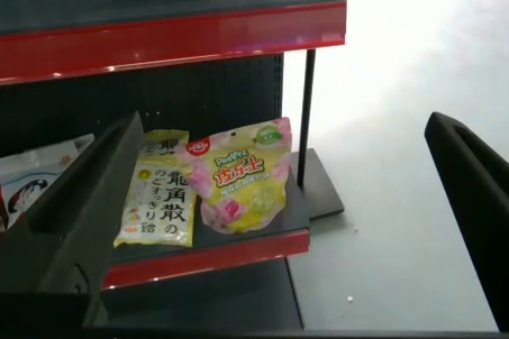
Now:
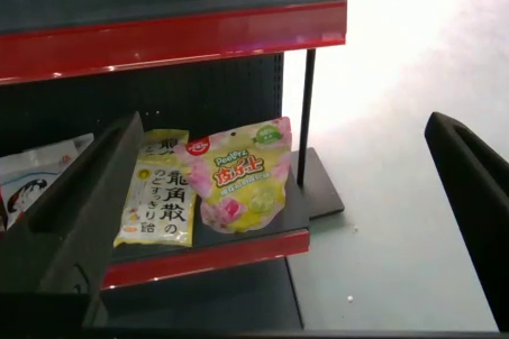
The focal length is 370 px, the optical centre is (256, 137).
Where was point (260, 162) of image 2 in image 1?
[260, 162]
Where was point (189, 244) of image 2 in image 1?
[189, 244]
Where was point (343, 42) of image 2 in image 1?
[342, 42]
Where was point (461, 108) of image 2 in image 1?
[459, 107]
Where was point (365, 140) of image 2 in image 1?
[365, 141]
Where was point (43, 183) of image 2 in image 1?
[43, 183]
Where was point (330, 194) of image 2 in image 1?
[331, 195]
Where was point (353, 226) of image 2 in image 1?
[353, 226]
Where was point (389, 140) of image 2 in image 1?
[388, 141]
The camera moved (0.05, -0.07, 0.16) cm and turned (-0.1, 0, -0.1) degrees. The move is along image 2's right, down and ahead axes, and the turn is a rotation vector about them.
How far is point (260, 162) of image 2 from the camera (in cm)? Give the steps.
Same point in image 1: (260, 162)
Lens distortion: small
Corrected for the turn = (260, 162) rotated by (0.1, 0, 0.1) degrees = (260, 161)
Parallax in y = 161 - 162 = -1 px, too small to triangulate
Estimated depth ~ 57.1 cm
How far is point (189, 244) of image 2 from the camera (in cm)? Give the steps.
Same point in image 1: (189, 244)
Lens distortion: small
Corrected for the turn = (189, 244) rotated by (0.1, 0, 0.1) degrees = (189, 243)
Parallax in y = 243 - 244 = -1 px, too small to triangulate
Estimated depth ~ 62.1 cm
